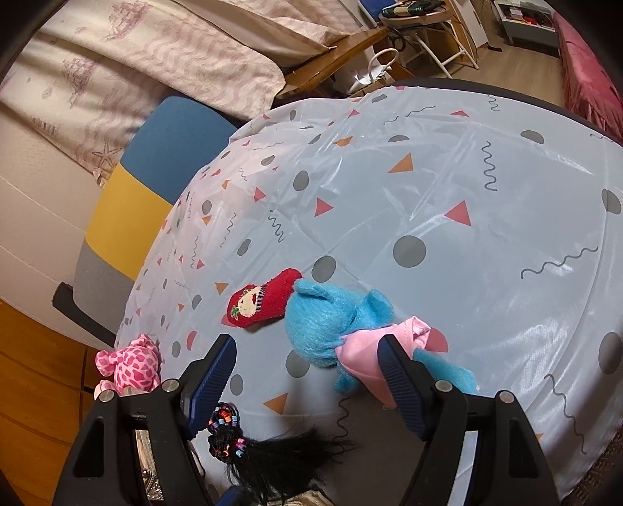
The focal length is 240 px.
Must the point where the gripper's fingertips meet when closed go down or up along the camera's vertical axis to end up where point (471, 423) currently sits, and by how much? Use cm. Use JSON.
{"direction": "down", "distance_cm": 1.7}

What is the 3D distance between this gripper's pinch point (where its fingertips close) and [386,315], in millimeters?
53

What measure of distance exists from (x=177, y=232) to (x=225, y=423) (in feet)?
1.776

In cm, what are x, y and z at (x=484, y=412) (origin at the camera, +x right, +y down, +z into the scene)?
(6.4, 4.9, 5.6)

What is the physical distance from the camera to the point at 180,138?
67.9 centimetres

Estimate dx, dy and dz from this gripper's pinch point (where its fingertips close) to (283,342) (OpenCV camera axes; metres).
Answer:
(-0.025, 0.038, 0.118)

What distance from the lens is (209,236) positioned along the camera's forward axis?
438mm

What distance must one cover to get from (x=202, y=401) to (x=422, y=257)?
19.1cm

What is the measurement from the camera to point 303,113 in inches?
18.67

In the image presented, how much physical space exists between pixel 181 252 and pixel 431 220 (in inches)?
20.73

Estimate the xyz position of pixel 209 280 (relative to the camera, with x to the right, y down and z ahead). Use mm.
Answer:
(-168, 13, 395)

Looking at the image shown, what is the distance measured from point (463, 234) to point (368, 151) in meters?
0.175

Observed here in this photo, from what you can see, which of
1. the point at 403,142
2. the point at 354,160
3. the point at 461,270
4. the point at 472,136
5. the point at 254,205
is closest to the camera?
the point at 461,270

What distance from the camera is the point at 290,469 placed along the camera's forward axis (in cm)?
16.8

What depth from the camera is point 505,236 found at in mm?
143

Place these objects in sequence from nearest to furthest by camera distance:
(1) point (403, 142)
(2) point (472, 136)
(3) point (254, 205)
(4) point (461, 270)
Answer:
(4) point (461, 270) → (2) point (472, 136) → (1) point (403, 142) → (3) point (254, 205)

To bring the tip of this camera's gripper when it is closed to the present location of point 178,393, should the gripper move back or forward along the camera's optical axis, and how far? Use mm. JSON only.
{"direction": "back", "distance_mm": 60}

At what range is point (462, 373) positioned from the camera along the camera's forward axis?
108mm

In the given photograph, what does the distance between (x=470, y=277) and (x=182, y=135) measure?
0.922 meters

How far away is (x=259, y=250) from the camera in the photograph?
340mm

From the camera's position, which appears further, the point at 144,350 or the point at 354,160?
the point at 144,350

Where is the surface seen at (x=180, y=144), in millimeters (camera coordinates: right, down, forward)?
(-453, -463, 689)

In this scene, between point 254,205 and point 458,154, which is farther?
point 254,205

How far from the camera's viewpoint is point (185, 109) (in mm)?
640

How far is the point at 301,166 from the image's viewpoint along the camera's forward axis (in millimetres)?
325

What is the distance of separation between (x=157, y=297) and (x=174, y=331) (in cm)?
22.5

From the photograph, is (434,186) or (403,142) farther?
(403,142)
